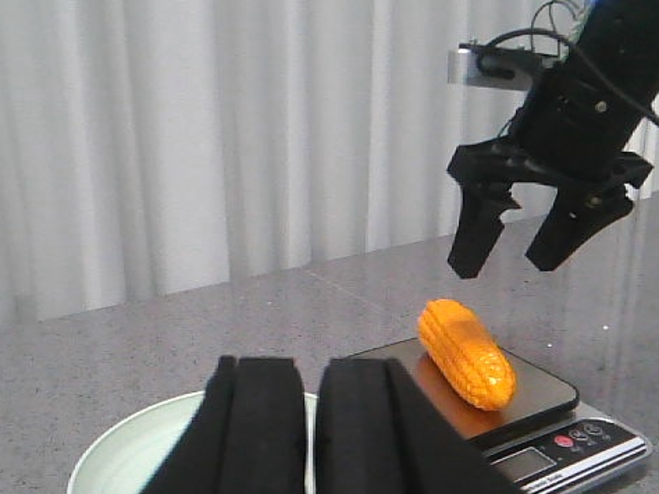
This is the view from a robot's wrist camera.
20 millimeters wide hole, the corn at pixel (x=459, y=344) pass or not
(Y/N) N
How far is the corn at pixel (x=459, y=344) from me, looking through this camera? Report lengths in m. 0.493 meters
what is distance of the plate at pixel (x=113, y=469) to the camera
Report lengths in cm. 46.1 centimeters
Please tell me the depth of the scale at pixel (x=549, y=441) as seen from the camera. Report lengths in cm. 46.3 centimeters
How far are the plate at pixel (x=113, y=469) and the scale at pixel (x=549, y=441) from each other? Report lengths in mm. 295 millimeters
